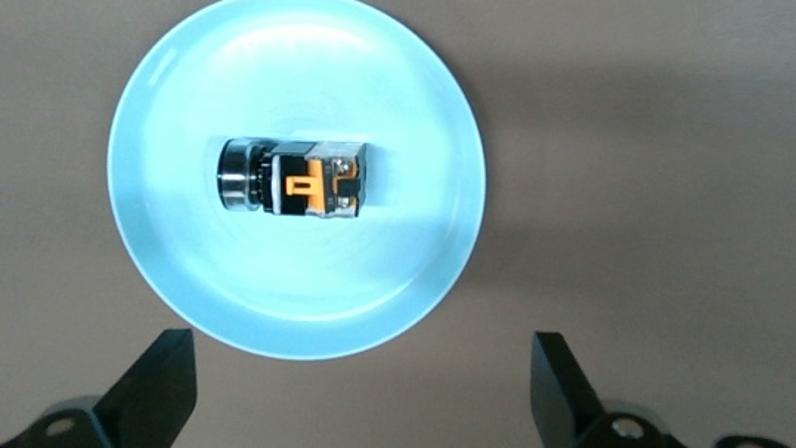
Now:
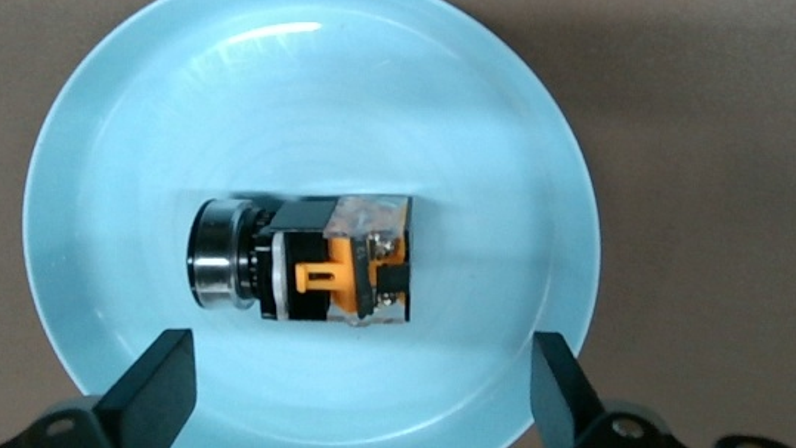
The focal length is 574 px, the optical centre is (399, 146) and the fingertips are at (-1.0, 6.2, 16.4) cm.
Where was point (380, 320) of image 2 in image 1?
[339, 215]
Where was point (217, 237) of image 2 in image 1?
[237, 161]
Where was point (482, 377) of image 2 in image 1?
[410, 272]
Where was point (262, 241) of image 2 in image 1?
[265, 161]
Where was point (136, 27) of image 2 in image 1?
[189, 25]
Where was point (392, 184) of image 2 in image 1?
[353, 134]
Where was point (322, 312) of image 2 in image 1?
[302, 209]
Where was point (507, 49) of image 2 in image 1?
[429, 50]
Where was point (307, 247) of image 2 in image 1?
[294, 165]
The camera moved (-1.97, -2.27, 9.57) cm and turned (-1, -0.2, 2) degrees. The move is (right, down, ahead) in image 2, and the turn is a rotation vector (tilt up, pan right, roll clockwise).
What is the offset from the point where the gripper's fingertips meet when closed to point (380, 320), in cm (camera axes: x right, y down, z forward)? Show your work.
In image 1: (339, 215)
Lens distortion: small
Without the rotation = (339, 215) rotated by (1, 0.2, -2) degrees = (343, 207)
Parallax in y = 207 − 320 = -113 px
Pixels from centre = 207 − 146 = 61 px
Depth = (focal length × move down − pixels from centre × move ahead) ÷ parallax = (574 × (-2.27) − 61 × 9.57) ÷ (-113) = (-1302.98 − 583.77) ÷ (-113) = -1886.75 ÷ (-113) = 16.7 cm
Right of the camera = (x − centre x) × depth ÷ focal length = (380 − 399) × 16.7 ÷ 574 = -0.6 cm
Down from the camera = (y − centre y) × depth ÷ focal length = (320 − 146) × 16.7 ÷ 574 = 5.1 cm
Offset = (right, down, depth) − fingertips = (-0.6, 5.1, 16.7) − (-1.0, 6.2, 16.4) = (0.4, -1.1, 0.3) cm
If I closed now, would that point be between the fingertips? maybe
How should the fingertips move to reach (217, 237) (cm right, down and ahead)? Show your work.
In image 1: (237, 161)
Lens distortion: small
Without the rotation = (237, 161) rotated by (1, 0.2, -2) degrees = (240, 157)
Parallax in y = 157 − 237 = -80 px
Pixels from centre = 157 − 146 = 11 px
Depth = (focal length × move down − pixels from centre × move ahead) ÷ parallax = (574 × (-2.27) − 11 × 9.57) ÷ (-80) = (-1302.98 − 105.27) ÷ (-80) = -1408.25 ÷ (-80) = 17.6 cm
Right of the camera = (x − centre x) × depth ÷ focal length = (217 − 399) × 17.6 ÷ 574 = -5.6 cm
Down from the camera = (y − centre y) × depth ÷ focal length = (237 − 146) × 17.6 ÷ 574 = 2.8 cm
Offset = (right, down, depth) − fingertips = (-5.6, 2.8, 17.6) − (-1.0, 6.2, 16.4) = (-4.6, -3.4, 1.2) cm
If I closed now, would that point be between the fingertips? no
